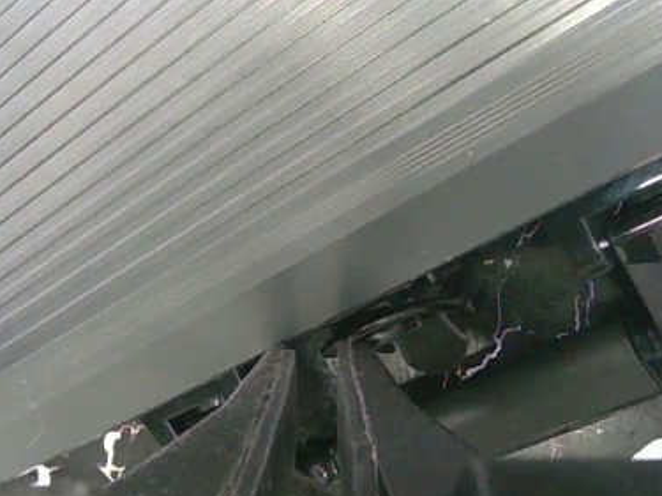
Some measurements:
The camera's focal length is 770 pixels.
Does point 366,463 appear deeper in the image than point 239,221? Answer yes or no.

no

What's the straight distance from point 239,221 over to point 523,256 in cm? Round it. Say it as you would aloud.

eleven centimetres

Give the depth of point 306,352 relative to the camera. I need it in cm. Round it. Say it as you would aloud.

sixteen centimetres

